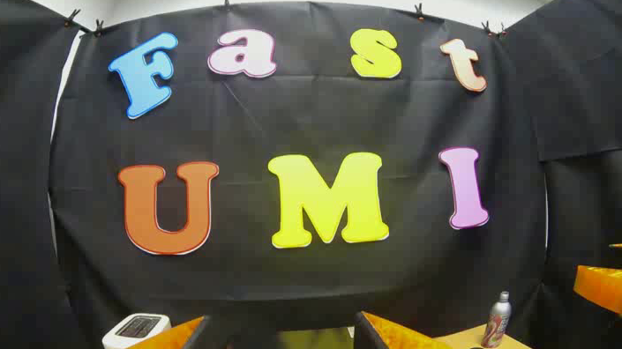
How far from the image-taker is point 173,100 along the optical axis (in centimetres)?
75.5

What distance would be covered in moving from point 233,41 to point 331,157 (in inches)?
21.83

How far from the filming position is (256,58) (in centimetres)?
82.4

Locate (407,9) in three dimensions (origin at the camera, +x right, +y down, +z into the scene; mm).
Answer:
(422, -808, 957)

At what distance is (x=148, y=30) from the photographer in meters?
0.81

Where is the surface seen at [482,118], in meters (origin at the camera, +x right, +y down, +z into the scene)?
(0.593, -0.233, 0.832)

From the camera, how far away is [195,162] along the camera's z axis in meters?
0.72

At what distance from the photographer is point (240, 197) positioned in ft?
2.31

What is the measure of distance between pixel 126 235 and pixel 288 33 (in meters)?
0.88

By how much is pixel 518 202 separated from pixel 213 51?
116.9cm

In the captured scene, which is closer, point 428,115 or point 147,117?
point 147,117

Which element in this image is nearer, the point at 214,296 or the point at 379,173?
the point at 214,296

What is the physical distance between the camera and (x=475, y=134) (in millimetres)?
818

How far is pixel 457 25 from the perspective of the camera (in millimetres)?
906

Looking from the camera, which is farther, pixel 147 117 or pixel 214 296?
pixel 147 117

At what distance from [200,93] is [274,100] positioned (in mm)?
226

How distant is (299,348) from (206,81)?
823 millimetres

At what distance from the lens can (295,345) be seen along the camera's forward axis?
386 millimetres

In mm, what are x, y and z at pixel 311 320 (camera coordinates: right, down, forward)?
(9, 426, 638)

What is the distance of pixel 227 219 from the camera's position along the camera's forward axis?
26.97 inches

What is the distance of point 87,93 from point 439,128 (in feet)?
3.78
